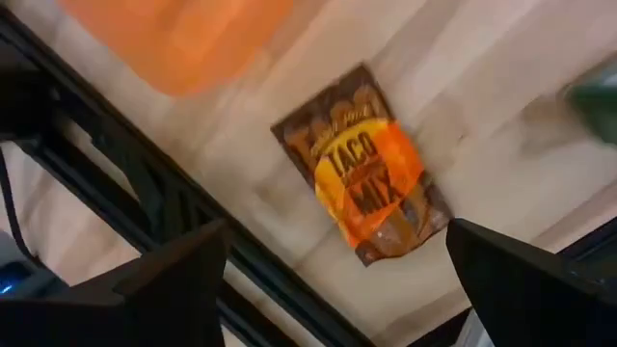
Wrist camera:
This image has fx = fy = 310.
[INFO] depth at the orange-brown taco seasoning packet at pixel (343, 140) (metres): 0.218
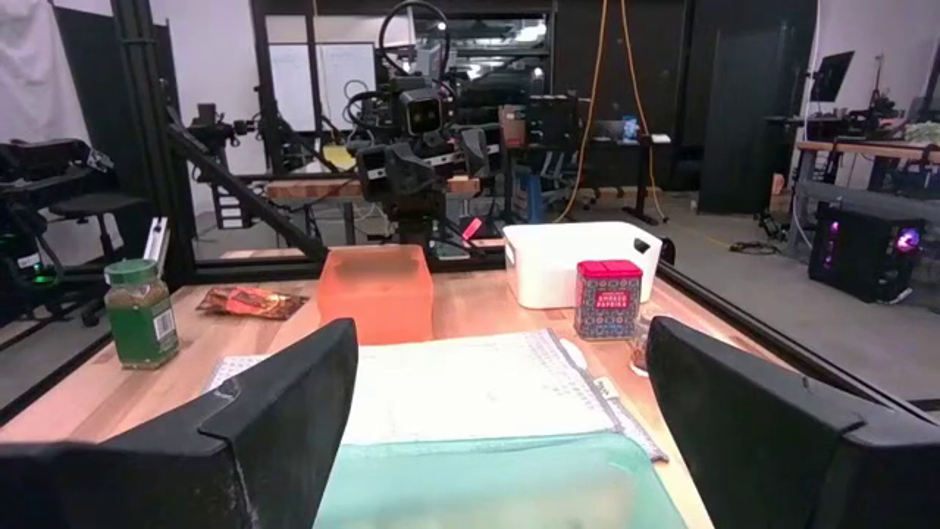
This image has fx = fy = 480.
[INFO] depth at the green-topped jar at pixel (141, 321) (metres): 0.472
